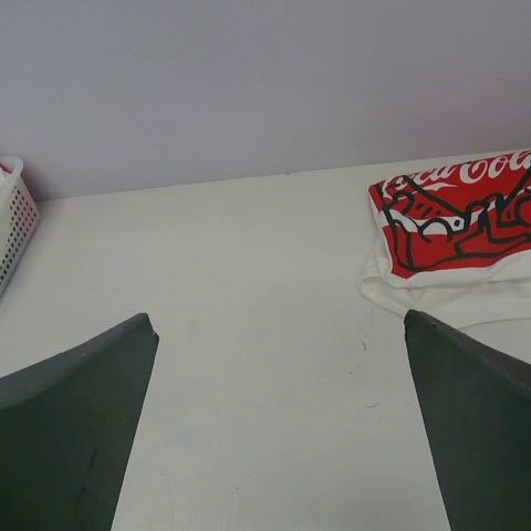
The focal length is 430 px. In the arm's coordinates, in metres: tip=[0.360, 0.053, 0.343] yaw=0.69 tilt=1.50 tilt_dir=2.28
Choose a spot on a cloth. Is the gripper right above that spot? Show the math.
Cloth: at (512, 235)
Where the gripper would land: (362, 483)
Gap right in the image ≈ 0.198 m
Gap up in the image ≈ 0.245 m
Image right, in the arm's axes = (cos(yaw), sin(yaw)) = (cos(0.69), sin(0.69)) = (0.771, 0.637)
Image up, in the arm's axes = (-sin(yaw), cos(yaw)) = (-0.637, 0.771)
Move = gap right * image right + gap up * image up = 0.198 * (0.771, 0.637) + 0.245 * (-0.637, 0.771) = (-0.003, 0.315) m
Target = tip + move = (0.360, 0.053) + (-0.003, 0.315) = (0.357, 0.368) m
Distance to move = sqrt((-0.003)^2 + 0.315^2) = 0.315 m
Lined up (within 0.02 m)? 0.315 >= 0.02, so no
